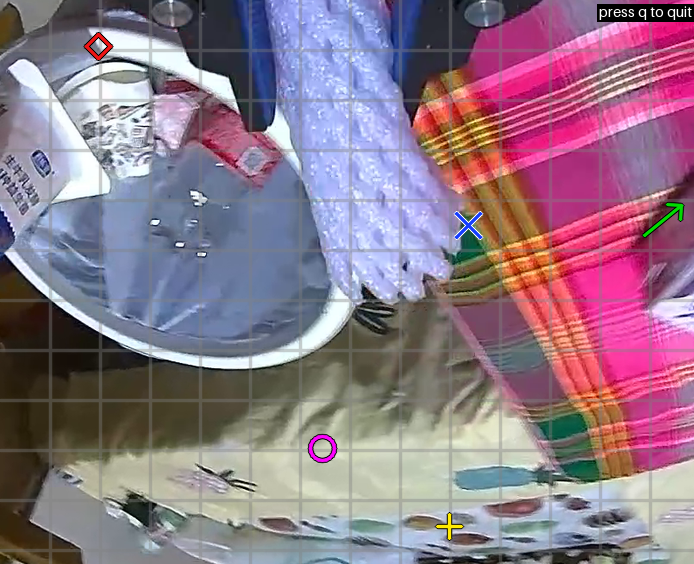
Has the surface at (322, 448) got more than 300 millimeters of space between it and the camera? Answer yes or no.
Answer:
yes
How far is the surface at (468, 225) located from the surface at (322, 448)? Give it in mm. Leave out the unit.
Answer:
486
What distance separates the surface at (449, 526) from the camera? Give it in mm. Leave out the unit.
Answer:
816
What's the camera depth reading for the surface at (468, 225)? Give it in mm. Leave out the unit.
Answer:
230
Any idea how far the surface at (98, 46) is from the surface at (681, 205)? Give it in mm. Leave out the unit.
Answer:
247
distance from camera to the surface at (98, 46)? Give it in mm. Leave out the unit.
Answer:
182
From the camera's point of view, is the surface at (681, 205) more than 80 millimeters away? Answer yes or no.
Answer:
yes
